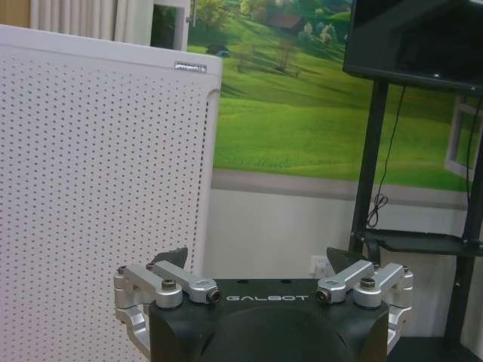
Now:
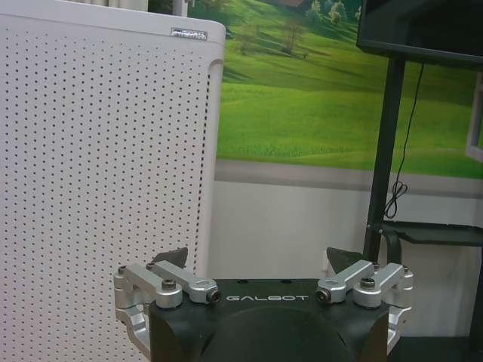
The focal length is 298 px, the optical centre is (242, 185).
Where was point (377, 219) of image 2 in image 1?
[361, 227]
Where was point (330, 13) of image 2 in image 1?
[322, 35]
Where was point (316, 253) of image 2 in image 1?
[304, 258]
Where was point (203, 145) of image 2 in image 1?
[201, 164]
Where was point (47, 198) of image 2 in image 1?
[62, 209]
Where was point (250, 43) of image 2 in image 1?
[246, 61]
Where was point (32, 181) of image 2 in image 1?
[49, 194]
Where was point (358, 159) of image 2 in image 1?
[344, 171]
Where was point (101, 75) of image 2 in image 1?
[112, 102]
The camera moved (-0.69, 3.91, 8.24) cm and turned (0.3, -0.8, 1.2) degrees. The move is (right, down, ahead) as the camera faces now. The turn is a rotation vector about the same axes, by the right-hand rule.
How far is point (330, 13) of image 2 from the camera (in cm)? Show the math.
Same point in image 1: (322, 35)
Lens distortion: small
Corrected for the turn = (322, 35) rotated by (-0.3, 0.8, -1.2) degrees = (323, 35)
Parallax in y = 35 - 13 = 22 px
Pixels from centre = 35 - 185 = -150 px
Depth = (focal length * move down - pixels from centre * move ahead) / parallax = (298 * 3.91 - (-150) * 8.24) / 22 = (1165.18 - (-1236)) / 22 = 2401.18 / 22 = 109.1 cm
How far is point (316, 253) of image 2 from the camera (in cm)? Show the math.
Same point in image 1: (304, 258)
Lens distortion: small
Corrected for the turn = (304, 258) rotated by (-0.3, 0.8, -1.2) degrees = (310, 259)
Parallax in x = 310 - 316 = -6 px, too small to triangulate
Estimated depth ≈ 121.7 cm
